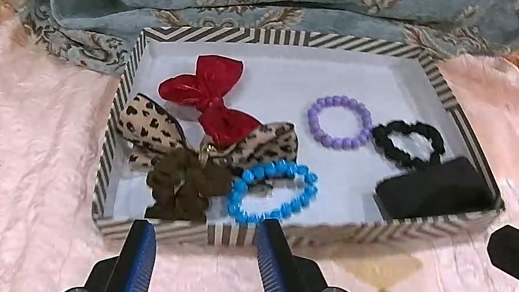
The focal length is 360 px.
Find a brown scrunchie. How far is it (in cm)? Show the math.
Pixel: (182, 184)
Endpoints: (147, 181), (230, 189)
Size in pixels = sqrt((230 - 147)**2 + (189 - 181)**2) = 83 px
Physical size ~ 6.0 cm
Distance = focal length * physical size / size in pixels = 360 * 6.0 / 83 = 26.0 cm
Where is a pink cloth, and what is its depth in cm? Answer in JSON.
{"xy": [8, 249], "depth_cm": 23.6}
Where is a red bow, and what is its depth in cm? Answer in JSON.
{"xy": [202, 90], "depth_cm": 32.1}
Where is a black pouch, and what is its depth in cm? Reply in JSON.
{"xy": [450, 187], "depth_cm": 23.3}
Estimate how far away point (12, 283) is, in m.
0.210
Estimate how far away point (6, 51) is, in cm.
40.4
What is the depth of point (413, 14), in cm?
39.1
